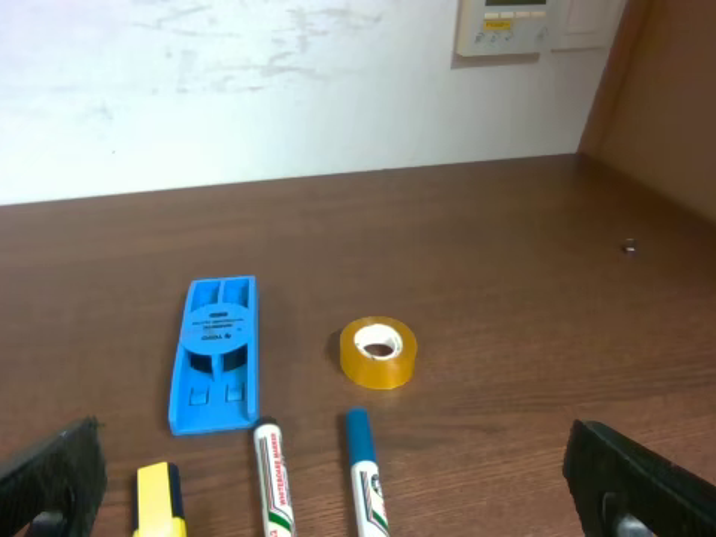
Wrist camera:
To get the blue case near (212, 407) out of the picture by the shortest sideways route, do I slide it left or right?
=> Left
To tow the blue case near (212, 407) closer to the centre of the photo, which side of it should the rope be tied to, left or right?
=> Right
